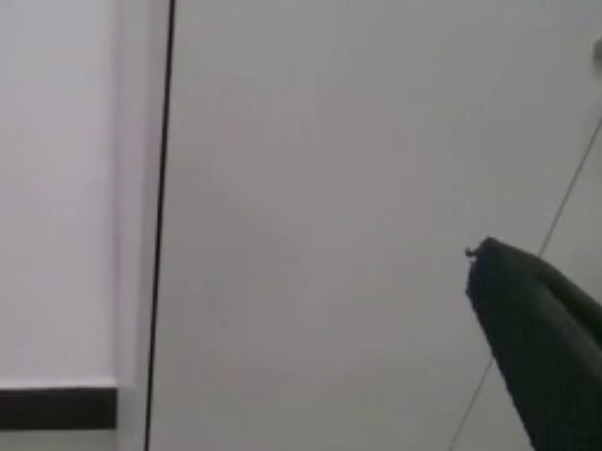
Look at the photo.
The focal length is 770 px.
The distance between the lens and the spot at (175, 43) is 34.2 centimetres.
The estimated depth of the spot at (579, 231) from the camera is 47.1 centimetres.
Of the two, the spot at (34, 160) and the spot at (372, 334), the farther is the spot at (34, 160).
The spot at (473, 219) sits 44.8 centimetres from the camera.
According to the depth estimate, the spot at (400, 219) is 43.5 centimetres from the camera.
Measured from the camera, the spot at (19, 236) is 65.3 centimetres away.
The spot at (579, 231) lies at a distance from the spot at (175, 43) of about 25.7 centimetres.
